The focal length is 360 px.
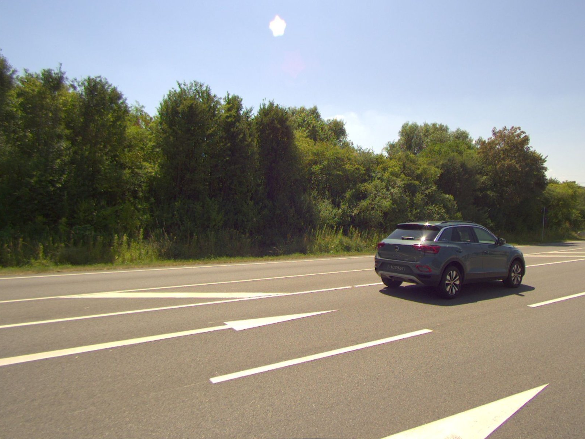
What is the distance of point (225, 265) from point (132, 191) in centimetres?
833

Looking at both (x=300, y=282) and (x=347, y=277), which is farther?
(x=300, y=282)

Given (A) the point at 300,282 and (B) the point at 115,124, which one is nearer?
(A) the point at 300,282

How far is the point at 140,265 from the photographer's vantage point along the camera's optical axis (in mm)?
11976

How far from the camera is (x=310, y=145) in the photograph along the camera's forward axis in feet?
87.3

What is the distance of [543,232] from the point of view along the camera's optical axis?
3944 cm

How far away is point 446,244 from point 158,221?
12.9 meters

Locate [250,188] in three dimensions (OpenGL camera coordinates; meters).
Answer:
(-2.30, 1.67, -20.20)

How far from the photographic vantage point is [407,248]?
6585 millimetres

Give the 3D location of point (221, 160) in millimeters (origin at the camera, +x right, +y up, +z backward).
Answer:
(-3486, 2792, -18128)

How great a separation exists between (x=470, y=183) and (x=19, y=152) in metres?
30.8

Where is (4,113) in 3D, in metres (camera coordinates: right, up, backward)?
(-12.41, 4.41, -16.39)

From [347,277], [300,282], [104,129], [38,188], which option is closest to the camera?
[347,277]

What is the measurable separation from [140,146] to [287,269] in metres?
11.6

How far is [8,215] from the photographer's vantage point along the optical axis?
13601 millimetres

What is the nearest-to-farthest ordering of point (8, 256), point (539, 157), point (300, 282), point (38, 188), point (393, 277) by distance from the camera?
1. point (393, 277)
2. point (300, 282)
3. point (8, 256)
4. point (38, 188)
5. point (539, 157)

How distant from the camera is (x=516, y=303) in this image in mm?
6475

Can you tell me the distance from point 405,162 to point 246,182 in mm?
13562

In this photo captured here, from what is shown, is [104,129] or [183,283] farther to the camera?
[104,129]

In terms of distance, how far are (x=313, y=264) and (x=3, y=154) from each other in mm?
12046

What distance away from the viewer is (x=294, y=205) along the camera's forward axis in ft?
67.4

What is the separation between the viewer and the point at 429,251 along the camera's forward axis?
6.89 metres

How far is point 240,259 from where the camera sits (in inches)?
547
